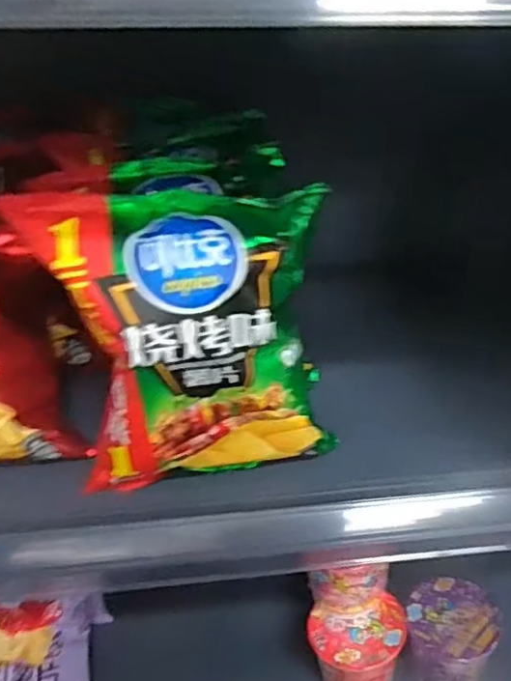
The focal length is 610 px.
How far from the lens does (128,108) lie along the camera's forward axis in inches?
22.05

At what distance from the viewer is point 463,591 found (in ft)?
1.908

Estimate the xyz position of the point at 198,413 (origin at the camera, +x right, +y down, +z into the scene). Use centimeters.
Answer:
(-2.9, 4.5, 36.0)

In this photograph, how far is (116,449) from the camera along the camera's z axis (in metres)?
0.370

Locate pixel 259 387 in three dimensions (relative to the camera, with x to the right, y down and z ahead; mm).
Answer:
(5, 30, 354)

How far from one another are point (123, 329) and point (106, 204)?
0.229ft

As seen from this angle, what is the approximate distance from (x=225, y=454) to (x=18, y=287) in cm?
16.7

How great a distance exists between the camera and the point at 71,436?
442mm

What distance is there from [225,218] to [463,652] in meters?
0.458

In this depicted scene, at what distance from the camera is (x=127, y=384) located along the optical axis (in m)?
0.346

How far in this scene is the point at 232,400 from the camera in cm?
35.8

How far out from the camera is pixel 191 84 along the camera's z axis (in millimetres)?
561

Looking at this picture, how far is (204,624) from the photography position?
0.734 m

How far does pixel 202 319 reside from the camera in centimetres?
33.1

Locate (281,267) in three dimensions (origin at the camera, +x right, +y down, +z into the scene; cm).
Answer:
(1.8, -3.8, 34.4)
